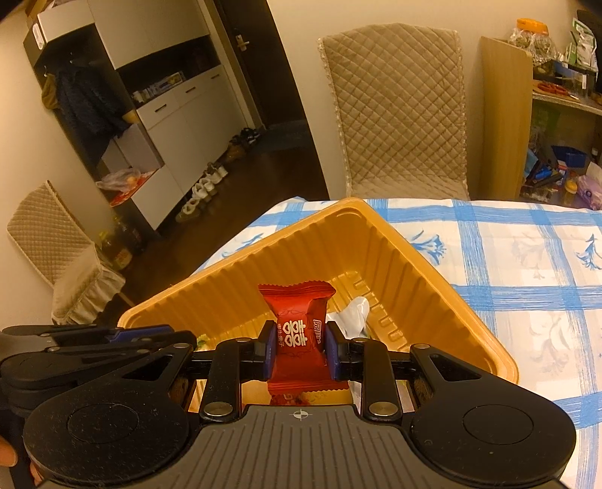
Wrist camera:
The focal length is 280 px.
<question>checking depth order, pixel x=184, y=426 or pixel x=107, y=271 nearer the camera? Reply in plain English.</question>
<answer>Pixel x=184, y=426 is nearer the lens.</answer>
<question>Give me the depth of pixel x=406, y=310. Reply in plain English.</question>
<answer>Roughly 0.212 meters.</answer>
<question>which one closer to camera, pixel x=449, y=363 or pixel x=446, y=159? Reply in plain English.</question>
<answer>pixel x=449, y=363</answer>
<question>Camera-to-pixel x=262, y=28 range? Reply in plain English.</question>
<answer>Somewhere near 1.974 meters.</answer>
<question>If I'm looking through this camera, how far away is pixel x=397, y=309? Reply in plain English.</question>
<answer>Roughly 0.225 meters from the viewpoint.</answer>
